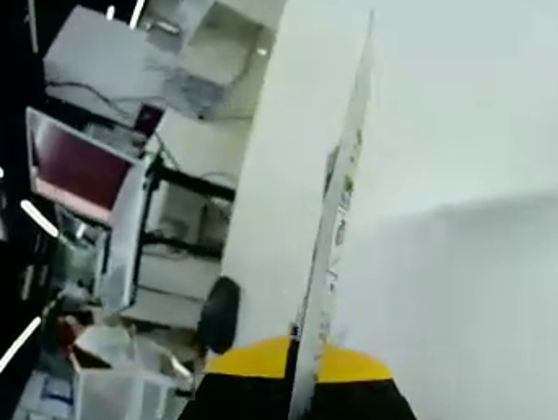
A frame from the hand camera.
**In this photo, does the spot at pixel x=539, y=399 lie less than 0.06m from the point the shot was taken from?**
No

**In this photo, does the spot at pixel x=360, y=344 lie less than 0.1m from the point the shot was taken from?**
No

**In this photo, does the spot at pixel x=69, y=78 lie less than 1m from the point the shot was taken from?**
No

